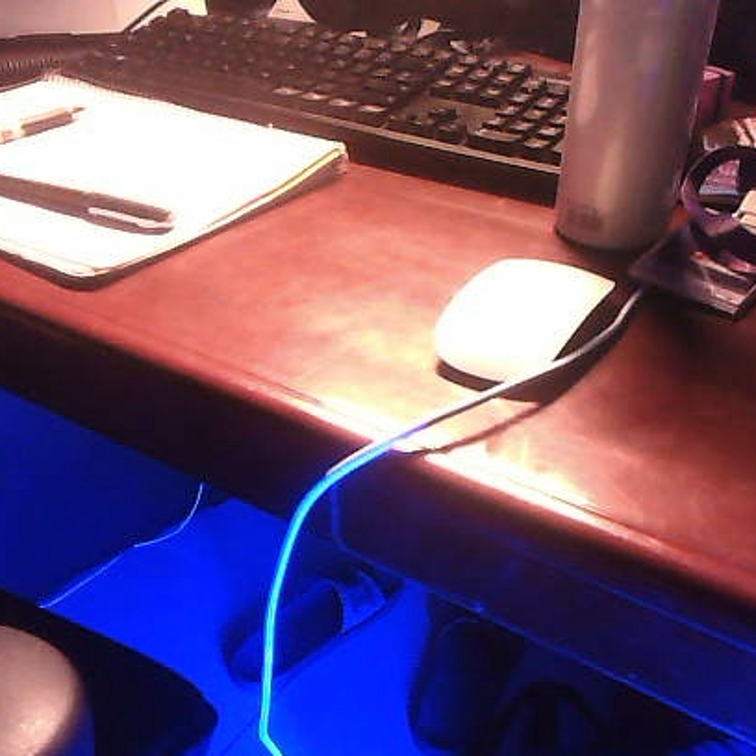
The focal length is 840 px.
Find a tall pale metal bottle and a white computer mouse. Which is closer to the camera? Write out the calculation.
Tall pale metal bottle: pixel (632, 121), depth ~ 42.7 cm
White computer mouse: pixel (521, 321), depth ~ 37.8 cm
Compare the depths: 37.8 < 42.7
Closer to the camera: white computer mouse
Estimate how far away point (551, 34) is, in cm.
77.0
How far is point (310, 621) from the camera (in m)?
1.189
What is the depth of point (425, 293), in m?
0.428
